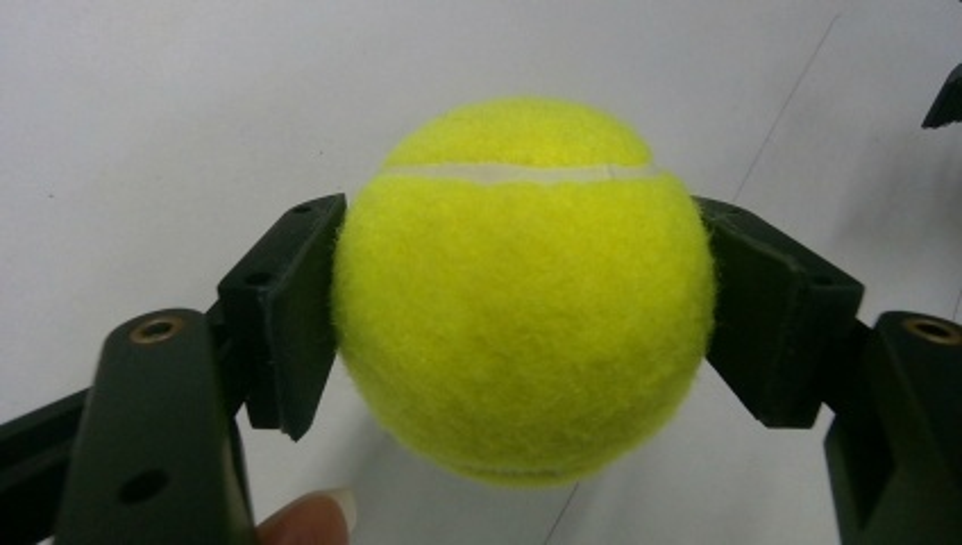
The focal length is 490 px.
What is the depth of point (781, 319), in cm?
7.9
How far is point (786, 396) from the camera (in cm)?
8.1
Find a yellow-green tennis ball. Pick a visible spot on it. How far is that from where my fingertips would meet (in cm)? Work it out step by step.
Where the fingertips would meet: pixel (502, 251), depth ≈ 10.8 cm
Yellow-green tennis ball: pixel (525, 278), depth ≈ 7.3 cm
Forward = object depth - fingertip depth = 7.3 - 10.8 = -3.5 cm
Right of the fingertips ≈ 0.2 cm
Down from the fingertips ≈ 0.5 cm
Straight-line distance = √(forward² + right² + down²) = √((-3.5)² + 0.2² + 0.5²) = 3.5 cm
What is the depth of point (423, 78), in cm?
19.7
